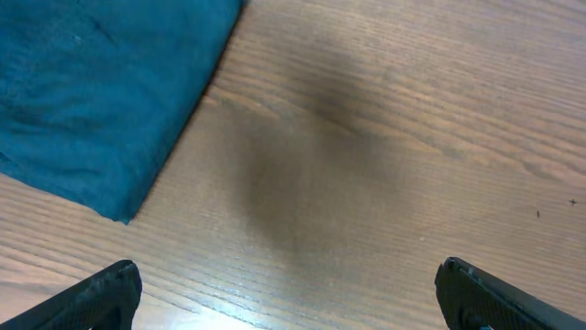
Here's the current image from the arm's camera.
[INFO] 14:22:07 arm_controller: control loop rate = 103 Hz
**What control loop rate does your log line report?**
103 Hz

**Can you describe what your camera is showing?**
A folded dark blue cloth lies at the upper left of a brown wood-grain surface, with the two dark tips of a gripper at the lower corners.

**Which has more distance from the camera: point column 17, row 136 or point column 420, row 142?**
point column 420, row 142

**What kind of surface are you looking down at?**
A brown wood-grain surface

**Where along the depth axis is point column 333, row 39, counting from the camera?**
roughly 0.329 m

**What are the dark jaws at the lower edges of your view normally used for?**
Gripping and holding objects

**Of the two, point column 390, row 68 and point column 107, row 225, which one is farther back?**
point column 390, row 68

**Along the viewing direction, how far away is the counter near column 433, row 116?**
roughly 0.312 m

